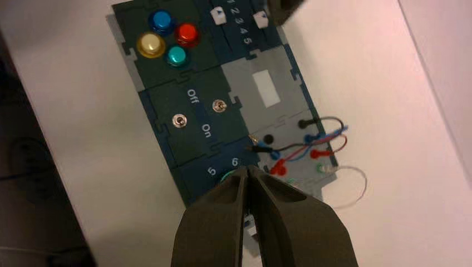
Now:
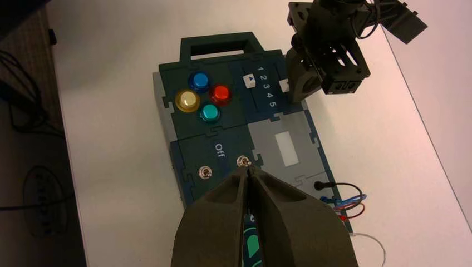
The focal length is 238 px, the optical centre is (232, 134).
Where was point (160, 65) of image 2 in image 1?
[114, 6]
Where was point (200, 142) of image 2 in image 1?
[171, 90]
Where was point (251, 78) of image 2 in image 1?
[220, 12]
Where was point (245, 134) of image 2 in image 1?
[219, 77]
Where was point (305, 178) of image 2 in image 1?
[288, 118]
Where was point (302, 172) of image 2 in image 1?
[284, 112]
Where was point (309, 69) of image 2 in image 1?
out of view
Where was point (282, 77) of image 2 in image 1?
[256, 8]
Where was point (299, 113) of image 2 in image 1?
[278, 48]
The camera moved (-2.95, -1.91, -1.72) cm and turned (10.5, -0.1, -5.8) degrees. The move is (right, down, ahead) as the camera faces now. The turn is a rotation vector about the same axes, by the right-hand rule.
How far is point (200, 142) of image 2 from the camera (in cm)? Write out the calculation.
In image 1: (171, 90)
Lens distortion: small
Without the rotation = (171, 90) rotated by (-10.5, 0.1, 5.8) degrees = (175, 128)
Parallax in x = 175 - 200 = -25 px
Pixels from centre = 175 - 232 = -57 px
Depth = (focal length × move right - pixels from centre × move ahead) / parallax = (238 × (-2.95) - (-57) × (-1.72)) / (-25) = (-702.1 - 98.04) / (-25) = -800.14 / (-25) = 32.0 cm
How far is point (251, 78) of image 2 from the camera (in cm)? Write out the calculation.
In image 1: (220, 12)
Lens distortion: small
Without the rotation = (220, 12) rotated by (-10.5, 0.1, 5.8) degrees = (231, 62)
Parallax in x = 231 - 251 = -20 px
Pixels from centre = 231 - 232 = -1 px
Depth = (focal length × move right - pixels from centre × move ahead) / parallax = (238 × (-2.95) - (-1) × (-1.72)) / (-20) = (-702.1 - 1.72) / (-20) = -703.82 / (-20) = 35.2 cm
